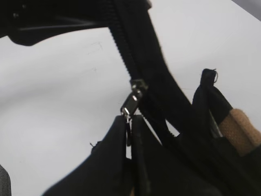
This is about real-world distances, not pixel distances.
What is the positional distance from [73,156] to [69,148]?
0.052ft

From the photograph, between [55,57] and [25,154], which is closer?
[25,154]

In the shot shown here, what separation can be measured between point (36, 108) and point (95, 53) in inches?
6.72

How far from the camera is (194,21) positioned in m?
0.466

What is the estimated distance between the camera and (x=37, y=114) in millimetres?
390

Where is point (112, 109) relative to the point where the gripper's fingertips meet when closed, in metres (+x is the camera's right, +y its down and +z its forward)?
(-0.034, 0.009, 0.243)

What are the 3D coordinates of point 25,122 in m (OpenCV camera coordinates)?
(-0.201, 0.060, 0.384)

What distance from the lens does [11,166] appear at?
33.7 centimetres

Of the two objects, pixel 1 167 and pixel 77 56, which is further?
pixel 77 56

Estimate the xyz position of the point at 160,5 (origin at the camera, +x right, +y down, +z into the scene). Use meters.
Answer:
(0.076, -0.219, 0.521)

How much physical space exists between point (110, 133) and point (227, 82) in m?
0.324

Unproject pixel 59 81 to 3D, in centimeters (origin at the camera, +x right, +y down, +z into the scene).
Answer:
(-15.4, -2.0, 43.0)

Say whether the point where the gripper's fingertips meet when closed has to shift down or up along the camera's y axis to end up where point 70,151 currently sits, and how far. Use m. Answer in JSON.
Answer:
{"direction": "down", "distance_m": 0.075}

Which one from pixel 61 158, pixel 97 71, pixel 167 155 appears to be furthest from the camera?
pixel 97 71

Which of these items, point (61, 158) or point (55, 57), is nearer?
point (61, 158)

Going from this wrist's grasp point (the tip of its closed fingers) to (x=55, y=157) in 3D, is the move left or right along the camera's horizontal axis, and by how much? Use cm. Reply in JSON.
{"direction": "left", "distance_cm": 12.3}

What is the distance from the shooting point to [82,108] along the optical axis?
1.241 ft

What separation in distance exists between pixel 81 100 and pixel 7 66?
0.238m

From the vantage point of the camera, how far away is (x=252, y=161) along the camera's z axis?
124mm

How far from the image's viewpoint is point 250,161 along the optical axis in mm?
125

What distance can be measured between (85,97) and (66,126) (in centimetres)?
6.5

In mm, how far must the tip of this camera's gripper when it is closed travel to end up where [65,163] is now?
244

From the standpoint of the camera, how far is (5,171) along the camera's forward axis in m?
0.338

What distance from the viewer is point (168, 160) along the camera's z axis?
74 millimetres

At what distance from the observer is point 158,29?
471 millimetres

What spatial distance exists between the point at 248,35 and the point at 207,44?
83 mm

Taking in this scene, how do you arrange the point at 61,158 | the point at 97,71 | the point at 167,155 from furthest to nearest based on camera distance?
the point at 97,71 > the point at 61,158 > the point at 167,155
